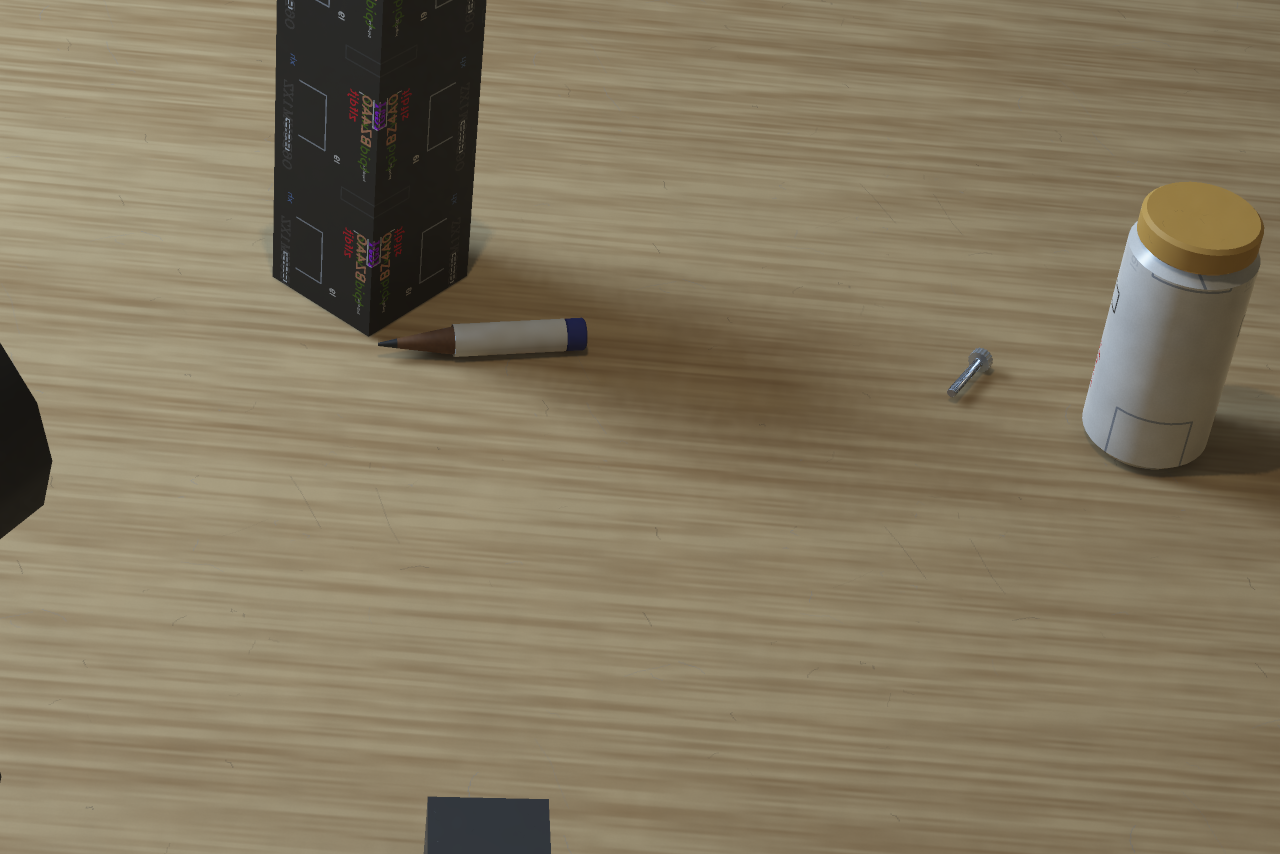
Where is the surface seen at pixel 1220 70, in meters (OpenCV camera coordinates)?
(0.348, -0.214, 1.676)

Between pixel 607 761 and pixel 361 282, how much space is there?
1.020ft

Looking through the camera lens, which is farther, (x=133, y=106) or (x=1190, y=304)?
(x=133, y=106)

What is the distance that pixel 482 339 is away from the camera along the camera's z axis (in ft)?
4.560

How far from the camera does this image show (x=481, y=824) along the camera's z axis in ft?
3.612

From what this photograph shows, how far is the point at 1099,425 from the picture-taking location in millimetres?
1379

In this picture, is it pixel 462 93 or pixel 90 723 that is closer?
pixel 90 723

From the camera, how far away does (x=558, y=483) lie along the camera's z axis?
133.3 cm

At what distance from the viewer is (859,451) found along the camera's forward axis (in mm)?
1373

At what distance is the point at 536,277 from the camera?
1.455 m

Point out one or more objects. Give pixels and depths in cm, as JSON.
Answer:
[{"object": "jar", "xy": [1173, 325], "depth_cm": 132.0}]

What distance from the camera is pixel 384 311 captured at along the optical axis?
140.3 centimetres

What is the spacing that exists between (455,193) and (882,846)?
418mm

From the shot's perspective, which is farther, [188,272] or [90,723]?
[188,272]

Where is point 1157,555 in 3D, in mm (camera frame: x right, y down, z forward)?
(247, 61, 1335)

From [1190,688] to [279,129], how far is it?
513mm

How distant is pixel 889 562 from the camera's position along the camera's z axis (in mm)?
1313

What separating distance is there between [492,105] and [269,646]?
44.7cm
